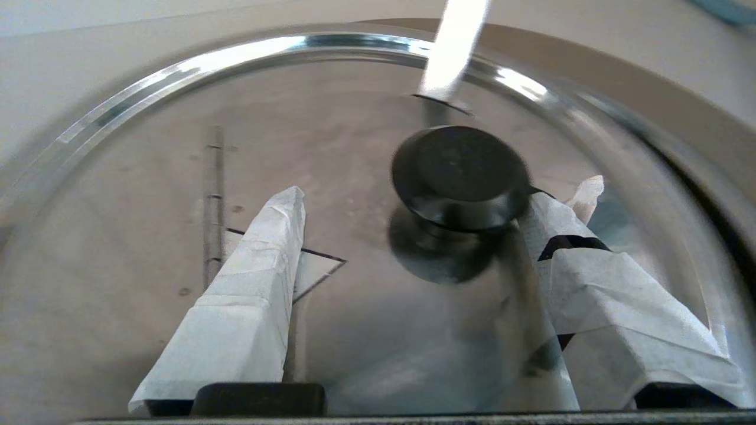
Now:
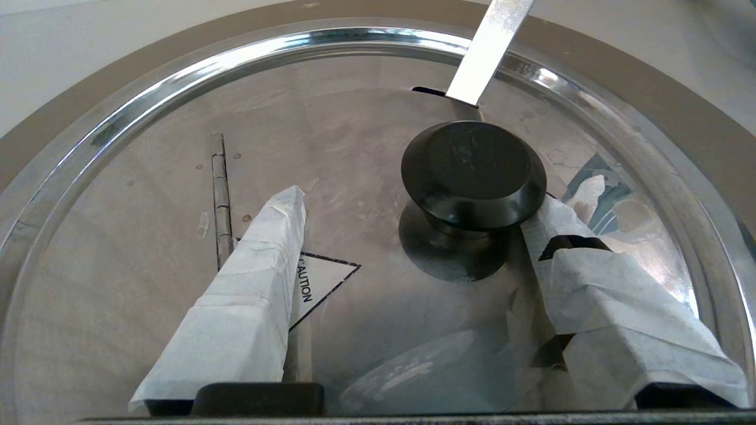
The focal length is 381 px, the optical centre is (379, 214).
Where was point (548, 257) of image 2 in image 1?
on the gripper
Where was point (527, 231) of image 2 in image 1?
on the gripper
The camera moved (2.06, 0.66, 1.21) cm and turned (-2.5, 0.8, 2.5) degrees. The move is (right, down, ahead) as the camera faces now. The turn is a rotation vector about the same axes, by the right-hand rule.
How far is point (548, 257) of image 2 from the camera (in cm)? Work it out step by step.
Same point in image 1: it moves with the camera, so can't triangulate
Depth ≈ 9.9 cm
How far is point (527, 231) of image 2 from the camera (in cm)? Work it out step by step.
Same point in image 1: it moves with the camera, so can't triangulate
Depth ≈ 11.2 cm
